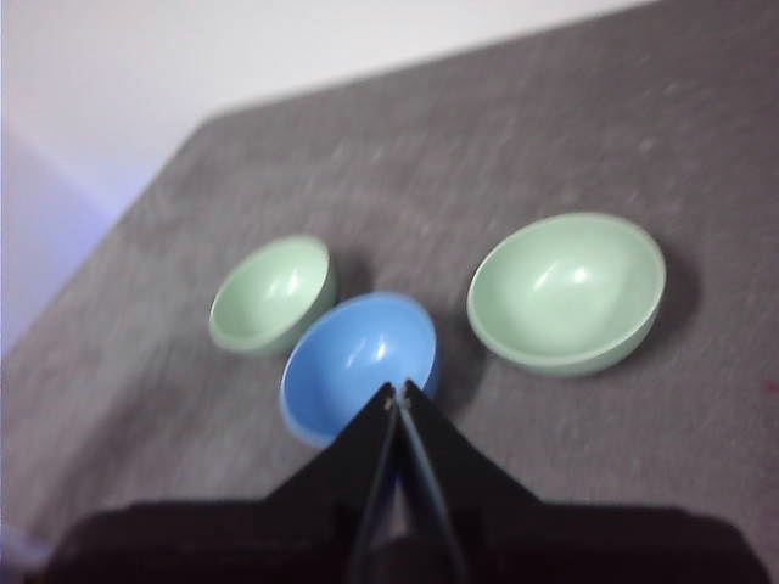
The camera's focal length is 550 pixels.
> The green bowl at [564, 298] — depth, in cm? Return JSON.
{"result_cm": 43.4}
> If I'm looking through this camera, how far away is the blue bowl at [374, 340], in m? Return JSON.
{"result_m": 0.493}
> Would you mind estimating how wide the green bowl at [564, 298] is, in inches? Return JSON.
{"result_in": 5.0}
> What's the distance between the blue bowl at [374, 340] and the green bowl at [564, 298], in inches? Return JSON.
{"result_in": 6.6}
